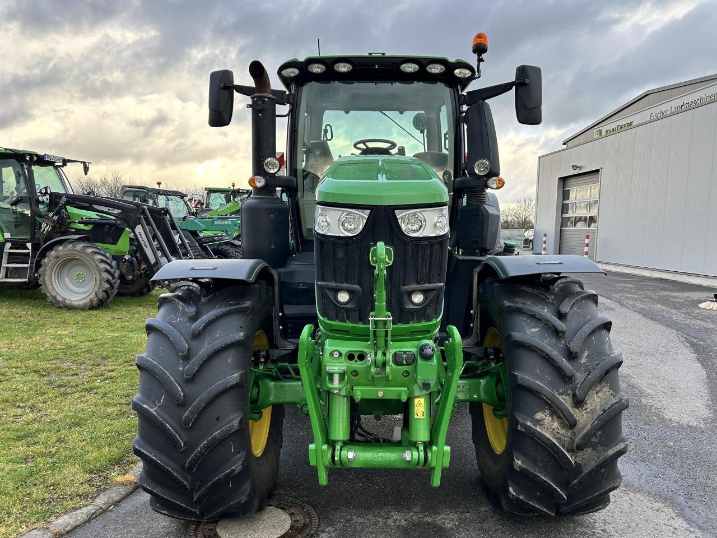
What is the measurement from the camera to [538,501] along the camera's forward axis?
2.46 m

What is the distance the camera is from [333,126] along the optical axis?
146 inches

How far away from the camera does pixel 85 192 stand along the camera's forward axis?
1126cm

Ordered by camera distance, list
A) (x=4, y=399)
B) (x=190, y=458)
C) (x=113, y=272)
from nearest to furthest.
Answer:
(x=190, y=458)
(x=4, y=399)
(x=113, y=272)

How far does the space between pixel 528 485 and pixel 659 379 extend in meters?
3.99

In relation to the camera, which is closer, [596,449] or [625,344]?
[596,449]

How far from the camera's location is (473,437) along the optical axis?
3266 mm

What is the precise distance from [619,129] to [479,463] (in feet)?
64.4

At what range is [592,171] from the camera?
20547 mm

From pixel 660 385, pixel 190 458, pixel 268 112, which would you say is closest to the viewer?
pixel 190 458

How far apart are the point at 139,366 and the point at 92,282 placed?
7.40 m

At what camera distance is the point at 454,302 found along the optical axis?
11.4 feet

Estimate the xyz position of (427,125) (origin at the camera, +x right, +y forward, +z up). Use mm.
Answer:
(491, 3707, 1019)

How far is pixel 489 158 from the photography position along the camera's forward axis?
343cm

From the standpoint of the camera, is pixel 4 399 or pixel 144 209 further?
pixel 144 209

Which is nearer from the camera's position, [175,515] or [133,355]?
[175,515]

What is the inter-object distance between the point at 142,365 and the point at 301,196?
176cm

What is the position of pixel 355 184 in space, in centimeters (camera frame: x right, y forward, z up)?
(-1, 249, 40)

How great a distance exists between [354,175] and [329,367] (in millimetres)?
970

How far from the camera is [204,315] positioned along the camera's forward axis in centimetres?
257

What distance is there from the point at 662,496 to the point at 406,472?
154 cm

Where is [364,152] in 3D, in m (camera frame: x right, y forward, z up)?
(0.05, 3.69, 0.82)

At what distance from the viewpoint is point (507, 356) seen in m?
2.56
